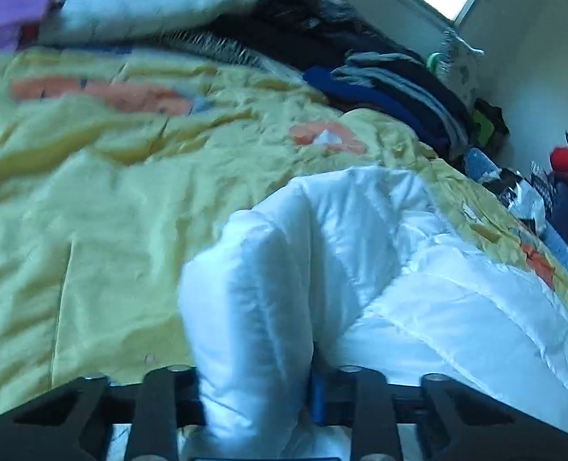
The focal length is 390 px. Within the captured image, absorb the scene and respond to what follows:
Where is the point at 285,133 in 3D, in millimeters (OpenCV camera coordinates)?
(2, -103, 409)

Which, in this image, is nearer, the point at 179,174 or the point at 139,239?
the point at 139,239

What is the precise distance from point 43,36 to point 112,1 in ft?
0.520

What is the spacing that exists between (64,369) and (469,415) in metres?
0.136

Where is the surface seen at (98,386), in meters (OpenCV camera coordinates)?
(-0.045, 0.038, 0.083)

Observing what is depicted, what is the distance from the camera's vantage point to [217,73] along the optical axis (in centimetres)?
50.3

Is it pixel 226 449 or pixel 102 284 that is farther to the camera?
pixel 102 284

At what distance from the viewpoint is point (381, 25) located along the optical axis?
6.397ft

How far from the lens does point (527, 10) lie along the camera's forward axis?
79.90 inches

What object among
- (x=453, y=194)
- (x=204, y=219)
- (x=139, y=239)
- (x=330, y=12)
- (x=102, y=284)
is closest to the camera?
(x=102, y=284)

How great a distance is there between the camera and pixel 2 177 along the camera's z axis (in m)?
0.186

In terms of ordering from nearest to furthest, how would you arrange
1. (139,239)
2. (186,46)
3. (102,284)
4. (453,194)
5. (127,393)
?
(127,393) < (102,284) < (139,239) < (453,194) < (186,46)

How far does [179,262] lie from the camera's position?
19.4cm

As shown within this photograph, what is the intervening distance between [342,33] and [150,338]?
783 mm

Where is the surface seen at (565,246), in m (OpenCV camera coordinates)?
(0.632, 0.025, 0.711)

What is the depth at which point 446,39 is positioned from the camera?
181.0cm

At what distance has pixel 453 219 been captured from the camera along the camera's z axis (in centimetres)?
41.7

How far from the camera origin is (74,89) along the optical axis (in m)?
0.318

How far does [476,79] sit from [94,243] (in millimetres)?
2273

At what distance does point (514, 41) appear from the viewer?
87.05 inches

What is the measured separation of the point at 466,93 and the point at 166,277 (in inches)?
85.77

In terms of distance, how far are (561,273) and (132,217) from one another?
66.2 centimetres

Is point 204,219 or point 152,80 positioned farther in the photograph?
point 152,80
